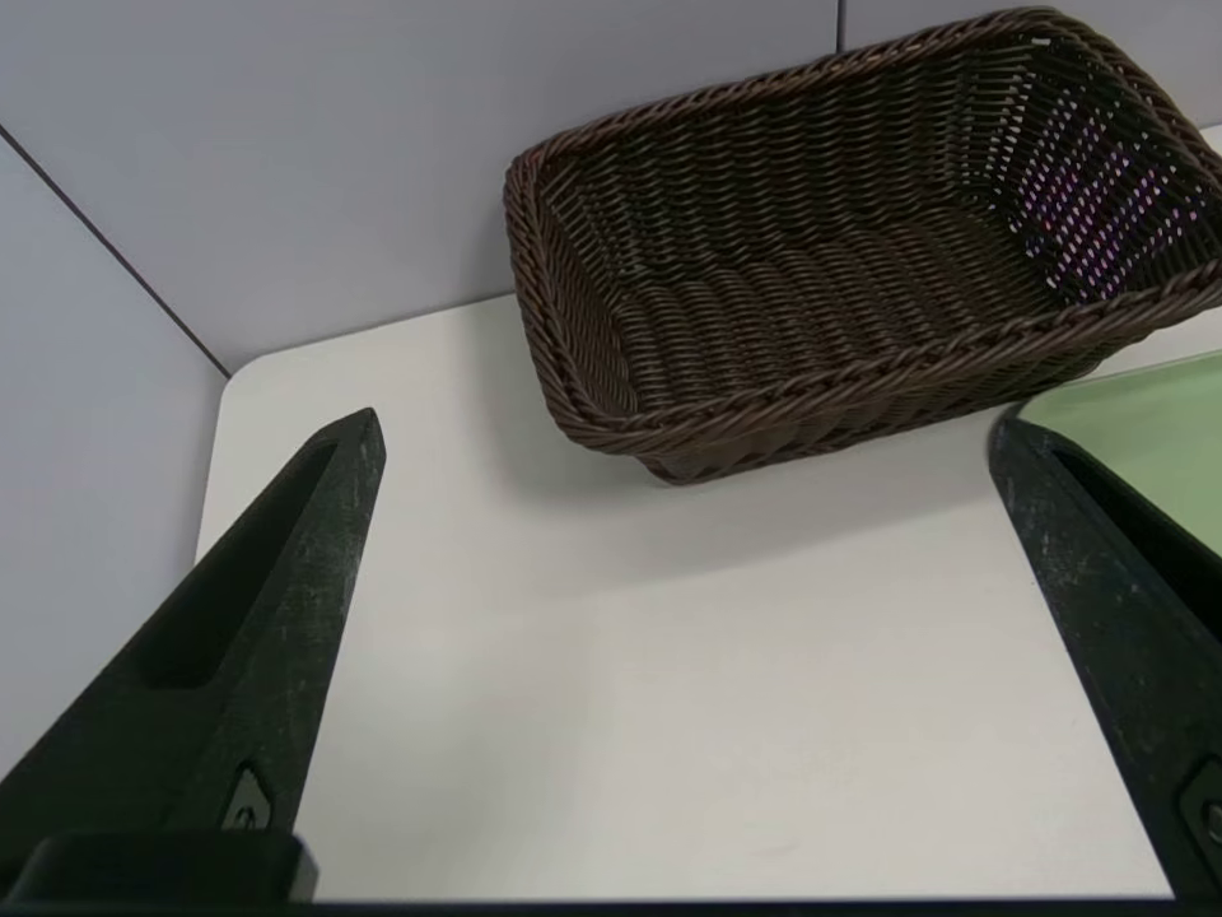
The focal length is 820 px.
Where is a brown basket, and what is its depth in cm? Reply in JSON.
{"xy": [852, 243], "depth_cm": 47.4}
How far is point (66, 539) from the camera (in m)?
0.38
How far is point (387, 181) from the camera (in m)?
0.44
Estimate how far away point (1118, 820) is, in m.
0.31
